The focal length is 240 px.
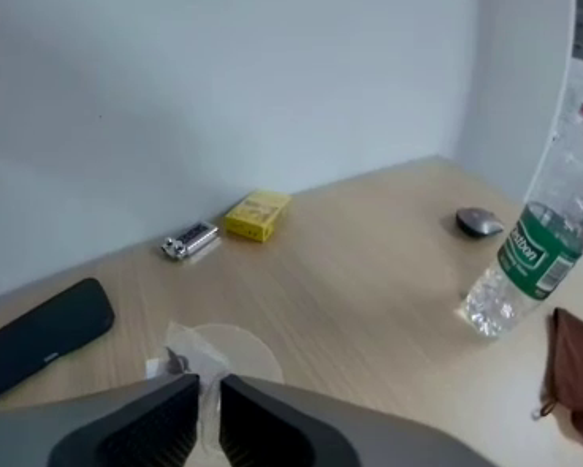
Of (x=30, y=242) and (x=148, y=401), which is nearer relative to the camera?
(x=148, y=401)

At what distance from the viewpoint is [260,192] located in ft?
1.136

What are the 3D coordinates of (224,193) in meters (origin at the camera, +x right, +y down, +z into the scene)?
(-0.093, -0.058, 0.330)

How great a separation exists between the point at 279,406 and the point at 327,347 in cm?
12.6

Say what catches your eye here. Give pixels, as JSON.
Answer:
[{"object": "clear plastic cup", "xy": [240, 344]}]

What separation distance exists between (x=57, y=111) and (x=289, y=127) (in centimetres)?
29.1

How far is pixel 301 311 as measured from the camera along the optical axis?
8.61 inches

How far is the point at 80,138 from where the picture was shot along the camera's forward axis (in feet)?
0.588

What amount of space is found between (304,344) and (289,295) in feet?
0.172

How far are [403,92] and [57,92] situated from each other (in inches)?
21.90

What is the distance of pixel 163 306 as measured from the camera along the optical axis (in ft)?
0.651

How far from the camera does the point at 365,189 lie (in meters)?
0.421

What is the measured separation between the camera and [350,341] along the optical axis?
0.200 m

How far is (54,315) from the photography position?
0.149 metres

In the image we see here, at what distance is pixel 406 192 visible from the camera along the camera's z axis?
43.2 centimetres

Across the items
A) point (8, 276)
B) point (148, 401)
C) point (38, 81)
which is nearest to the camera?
point (148, 401)

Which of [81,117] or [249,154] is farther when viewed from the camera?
[249,154]

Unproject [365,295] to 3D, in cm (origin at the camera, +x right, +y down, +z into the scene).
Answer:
(7.5, 6.0, 24.2)
